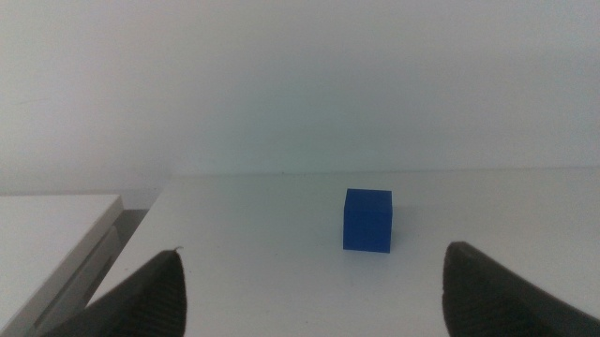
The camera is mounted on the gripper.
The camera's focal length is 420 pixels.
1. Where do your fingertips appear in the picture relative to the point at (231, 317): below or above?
above
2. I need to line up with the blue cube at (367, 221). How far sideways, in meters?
0.068 meters right
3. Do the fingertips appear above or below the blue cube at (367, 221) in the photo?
below
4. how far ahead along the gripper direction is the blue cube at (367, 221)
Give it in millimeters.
295 millimeters
